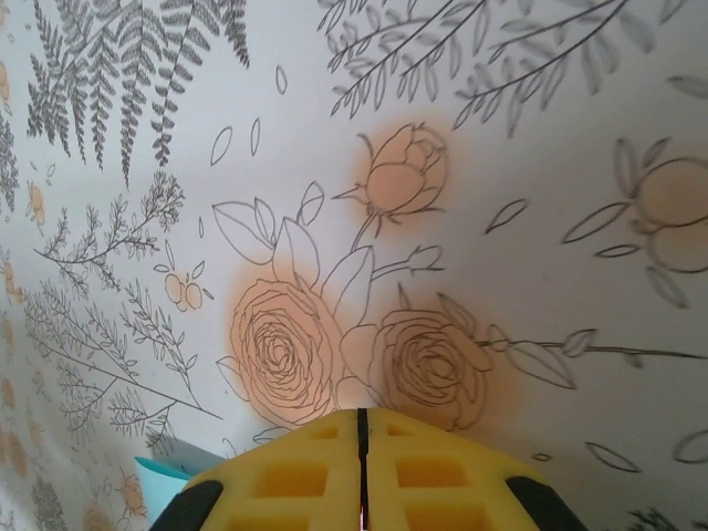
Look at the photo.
Input: What's the 3D distance the paper at x=166, y=476 to the surface at x=298, y=195? Use metres.
Output: ~0.109 m
Input: how far between the surface at x=45, y=83 and the surface at x=45, y=475
Use metres.
Output: ~0.204 m
Input: The paper at x=166, y=476 vs the surface at x=454, y=274: how much deeper into the scene is the first? Use metres.
Output: ~0.061 m
Input: Judging from the image, how far is the surface at x=454, y=274 from the surface at x=677, y=436? Use metres.
Output: ~0.043 m
Input: Is the surface at x=45, y=83 nearer to the point the photo was taken from than the surface at x=563, y=30? Yes or no?
Output: no
Input: What's the z-distance of the surface at x=298, y=195 from the camera? Use metres.
Output: ~0.102 m
